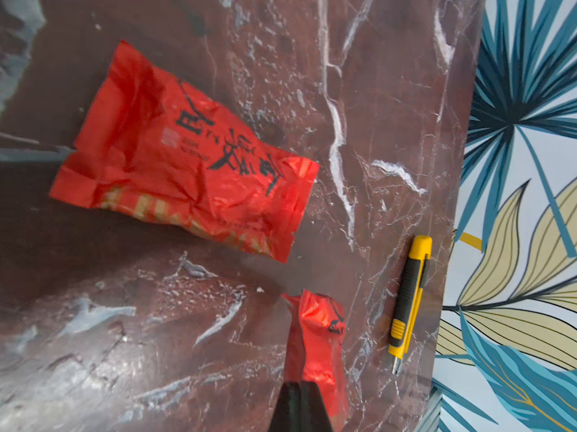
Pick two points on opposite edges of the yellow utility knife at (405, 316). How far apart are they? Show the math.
Real size ≈ 15.5 cm
Opposite edges: (393, 374), (423, 236)
Size in the image = √((423 − 393)² + (374 − 236)²) = 141 px
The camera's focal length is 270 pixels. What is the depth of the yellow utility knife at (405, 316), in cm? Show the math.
Depth = focal length × real size ÷ size in the image = 270 × 15.5 ÷ 141 = 29.7 cm
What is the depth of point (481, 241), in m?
0.458
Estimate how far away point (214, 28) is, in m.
0.129
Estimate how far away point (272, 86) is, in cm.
15.6
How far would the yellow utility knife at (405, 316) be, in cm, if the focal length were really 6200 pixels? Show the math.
Depth = focal length × real size ÷ size in the image = 6200 × 15.5 ÷ 141 = 681.6 cm
